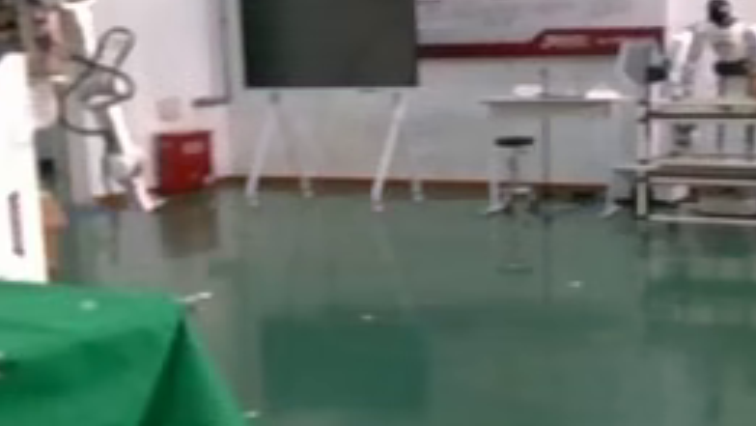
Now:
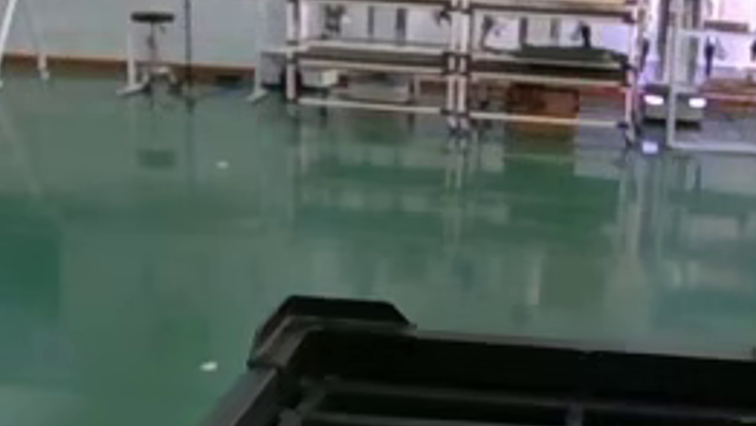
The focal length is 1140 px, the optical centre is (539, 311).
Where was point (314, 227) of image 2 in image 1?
[662, 347]
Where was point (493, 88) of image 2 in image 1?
out of view
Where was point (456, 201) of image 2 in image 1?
out of view
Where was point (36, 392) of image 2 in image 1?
out of view
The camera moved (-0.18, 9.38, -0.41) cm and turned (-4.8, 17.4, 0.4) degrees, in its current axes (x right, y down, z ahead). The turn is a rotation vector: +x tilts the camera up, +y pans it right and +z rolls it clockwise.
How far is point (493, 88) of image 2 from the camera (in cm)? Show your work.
Same point in image 1: out of view, so can't triangulate
Depth by eye ≈ 617.8 cm
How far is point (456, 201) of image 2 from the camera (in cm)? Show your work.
Same point in image 1: out of view, so can't triangulate
Depth by eye ≈ 472.5 cm
